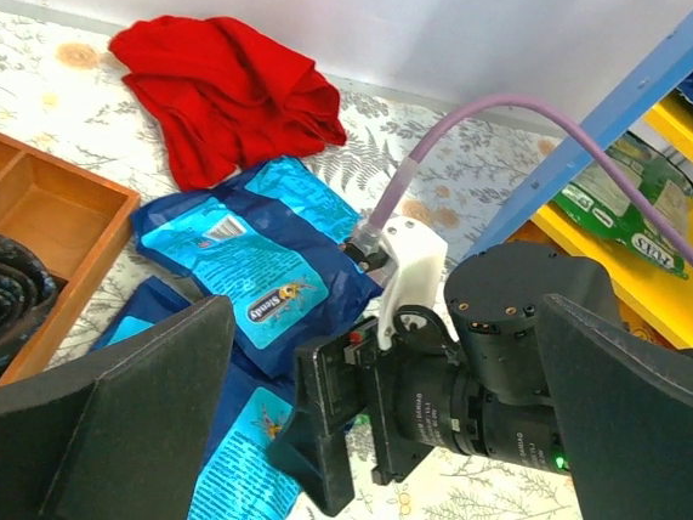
Operator: If the robot picked up the green candy bag seen at (x=594, y=201), would it need to carry it left or right to reach the red cloth seen at (x=236, y=95)?
Robot: left
Operator: Is the red cloth seen at (x=236, y=95) more than 9 cm wide?
Robot: yes
Operator: To land on the red cloth seen at (x=236, y=95), should the green candy bag seen at (x=594, y=201) move up or down on screen?
Robot: up
